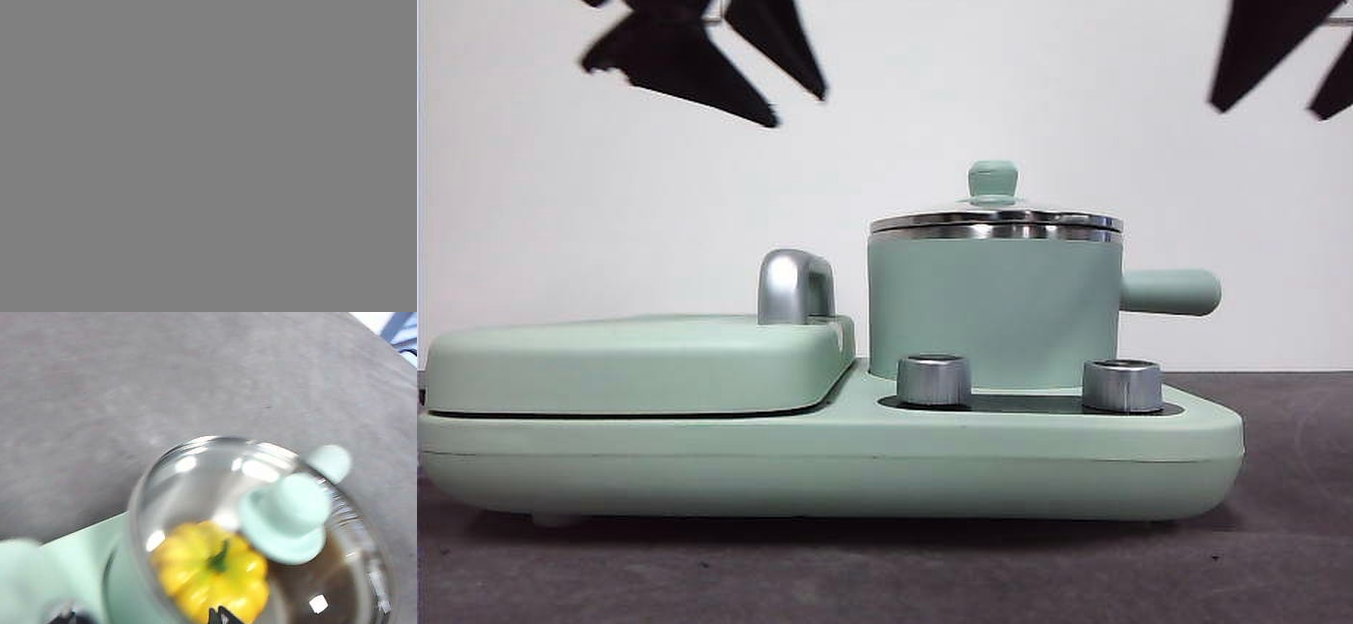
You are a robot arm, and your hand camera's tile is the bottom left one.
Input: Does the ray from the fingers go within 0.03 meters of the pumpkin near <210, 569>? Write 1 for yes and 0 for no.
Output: 0
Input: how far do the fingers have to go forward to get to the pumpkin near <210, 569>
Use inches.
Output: 4.9 inches
